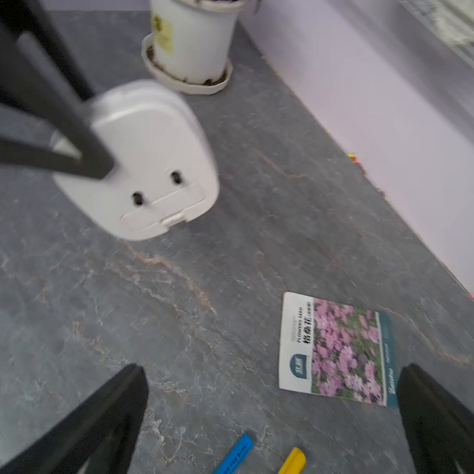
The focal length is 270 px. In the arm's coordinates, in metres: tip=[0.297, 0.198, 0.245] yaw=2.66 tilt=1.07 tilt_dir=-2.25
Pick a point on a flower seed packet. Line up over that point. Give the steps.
Flower seed packet: at (338, 348)
Going straight down, the gripper lands at: (197, 401)
Error right in the picture ≈ 0.174 m
Error up in the picture ≈ 0.059 m
Picture right, in the arm's axes = (cos(yaw), sin(yaw)) = (cos(2.66), sin(2.66)) = (-0.886, 0.463)
Picture up, in the arm's axes = (-sin(yaw), cos(yaw)) = (-0.463, -0.886)
Move = error right × picture right + error up × picture up = 0.174 × (-0.886, 0.463) + 0.059 × (-0.463, -0.886) = (-0.181, 0.028) m
Goal = tip + move = (0.297, 0.198) + (-0.181, 0.028) = (0.116, 0.226) m
Length of the move = √((-0.181)² + 0.028²) = 0.183 m
Lined up to begin with (within 0.02 m)? 0.183 ≥ 0.02, so no
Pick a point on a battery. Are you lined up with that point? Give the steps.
Battery: at (237, 455)
Going straight down, the gripper lands at: (197, 401)
Error right in the picture ≈ 0.045 m
Error up in the picture ≈ -0.042 m
Picture right, in the arm's axes = (cos(yaw), sin(yaw)) = (cos(2.66), sin(2.66)) = (-0.886, 0.463)
Picture up, in the arm's axes = (-sin(yaw), cos(yaw)) = (-0.463, -0.886)
Move = error right × picture right + error up × picture up = 0.045 × (-0.886, 0.463) + (-0.042) × (-0.463, -0.886) = (-0.020, 0.058) m
Goal = tip + move = (0.297, 0.198) + (-0.020, 0.058) = (0.277, 0.256) m
Length of the move = √((-0.020)² + 0.058²) = 0.061 m
Lined up (within 0.02 m)? 0.061 ≥ 0.02, so no
